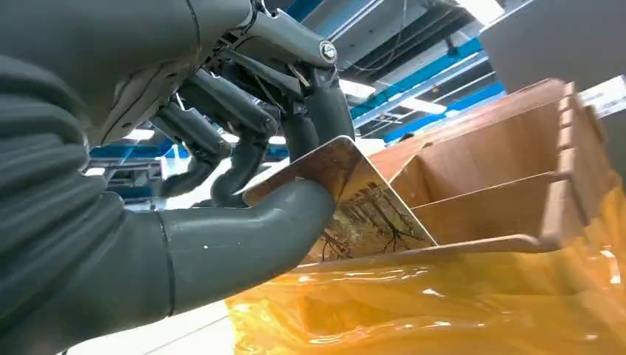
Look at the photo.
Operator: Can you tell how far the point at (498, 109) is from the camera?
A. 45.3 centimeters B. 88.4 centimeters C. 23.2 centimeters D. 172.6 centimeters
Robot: C. 23.2 centimeters
